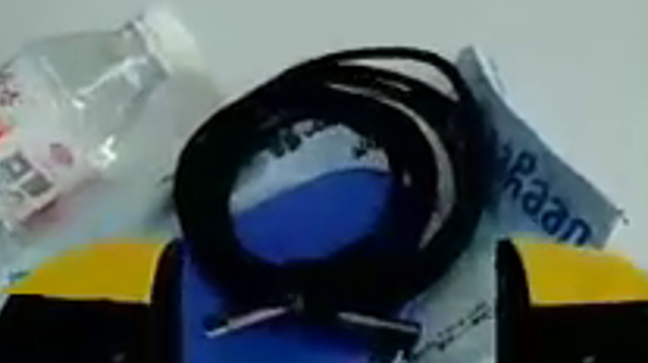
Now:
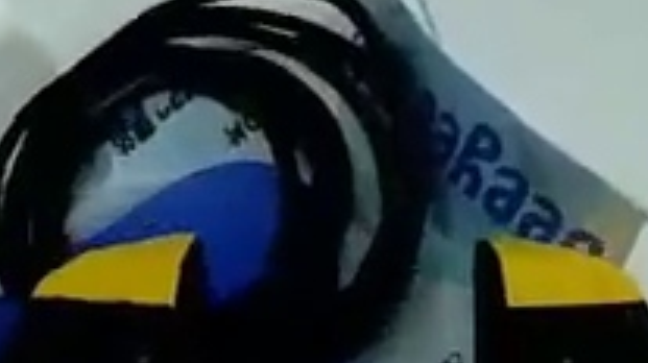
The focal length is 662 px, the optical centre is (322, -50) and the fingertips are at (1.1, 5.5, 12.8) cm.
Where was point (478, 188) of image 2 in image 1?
[519, 192]
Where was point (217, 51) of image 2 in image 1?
[352, 95]
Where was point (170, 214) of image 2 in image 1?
[301, 201]
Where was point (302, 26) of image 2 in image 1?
[413, 83]
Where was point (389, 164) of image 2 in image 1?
[462, 176]
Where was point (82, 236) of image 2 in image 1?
[240, 211]
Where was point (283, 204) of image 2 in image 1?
[389, 197]
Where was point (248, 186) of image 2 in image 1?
[362, 184]
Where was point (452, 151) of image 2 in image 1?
[505, 169]
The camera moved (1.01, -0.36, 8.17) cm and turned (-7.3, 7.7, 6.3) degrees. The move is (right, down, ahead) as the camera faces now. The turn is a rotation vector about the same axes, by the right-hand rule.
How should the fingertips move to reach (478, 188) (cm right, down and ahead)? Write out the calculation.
Match in image 1: (519, 192)
Lens distortion: too large to triangulate
Depth by eye ≈ 12.7 cm
Right of the camera ≈ 3.2 cm
Down from the camera ≈ 4.9 cm
From the fingertips = (right, down, depth) − fingertips = (3.2, 4.9, 12.7) − (1.1, 5.5, 12.8) = (2.1, -0.6, -0.1) cm
Between the fingers? maybe
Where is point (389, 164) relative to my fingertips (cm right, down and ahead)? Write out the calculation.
Match in image 1: (462, 176)
Lens distortion: too large to triangulate
Depth by eye ≈ 13.8 cm
Right of the camera ≈ 1.5 cm
Down from the camera ≈ 4.7 cm
From the fingertips = (right, down, depth) − fingertips = (1.5, 4.7, 13.8) − (1.1, 5.5, 12.8) = (0.4, -0.8, 1.0) cm
Between the fingers? maybe
